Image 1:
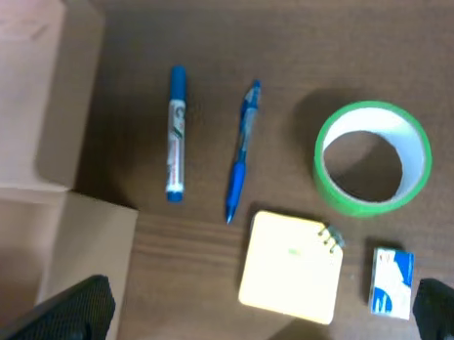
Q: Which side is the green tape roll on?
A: right
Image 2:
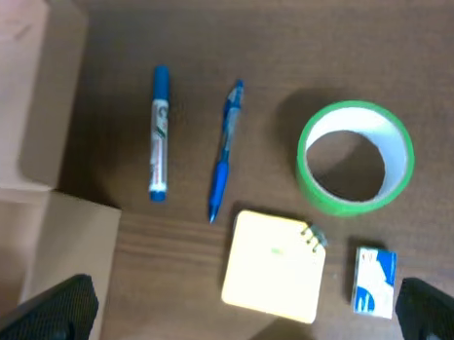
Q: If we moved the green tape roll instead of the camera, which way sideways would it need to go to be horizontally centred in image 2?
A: left
